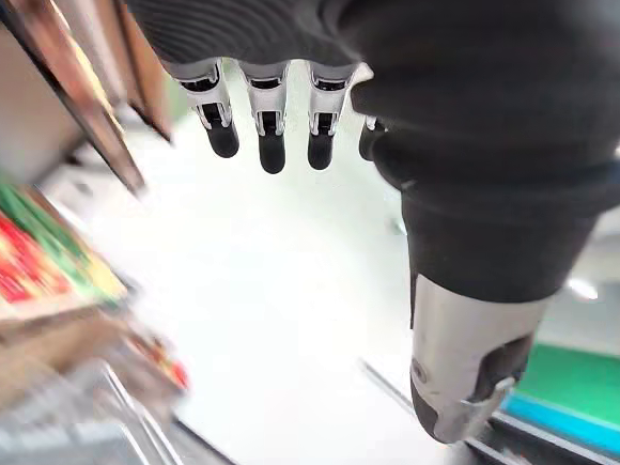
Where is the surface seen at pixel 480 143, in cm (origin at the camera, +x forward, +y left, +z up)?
(5.9, -3.1, 1.6)

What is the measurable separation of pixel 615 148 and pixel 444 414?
9.3 cm

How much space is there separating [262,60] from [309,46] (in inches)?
0.53

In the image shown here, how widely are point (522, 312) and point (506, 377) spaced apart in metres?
0.032

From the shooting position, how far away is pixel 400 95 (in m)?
0.062

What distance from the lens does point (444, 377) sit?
9.6 centimetres

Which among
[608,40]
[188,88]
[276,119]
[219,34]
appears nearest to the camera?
[608,40]

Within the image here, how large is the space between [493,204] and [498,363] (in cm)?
5.0

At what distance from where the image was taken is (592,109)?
0.053 m

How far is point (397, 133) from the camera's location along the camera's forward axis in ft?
0.232

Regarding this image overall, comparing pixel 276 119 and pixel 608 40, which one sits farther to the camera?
pixel 276 119

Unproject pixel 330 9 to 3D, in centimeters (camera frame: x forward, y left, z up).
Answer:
(5.9, -0.4, 4.0)

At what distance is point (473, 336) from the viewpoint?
0.260 ft

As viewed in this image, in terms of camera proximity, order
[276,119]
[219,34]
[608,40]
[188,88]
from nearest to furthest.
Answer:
[608,40], [219,34], [188,88], [276,119]

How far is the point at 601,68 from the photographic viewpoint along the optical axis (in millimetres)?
50

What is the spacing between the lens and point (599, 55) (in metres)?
0.049

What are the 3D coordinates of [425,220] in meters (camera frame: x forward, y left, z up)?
(0.073, -0.026, 0.003)

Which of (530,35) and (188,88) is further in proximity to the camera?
(188,88)

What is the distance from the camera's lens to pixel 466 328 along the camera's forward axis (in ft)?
0.257

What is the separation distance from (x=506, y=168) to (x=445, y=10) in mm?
28

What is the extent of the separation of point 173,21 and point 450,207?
7.1 centimetres

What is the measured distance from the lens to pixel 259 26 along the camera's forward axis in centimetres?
7.1
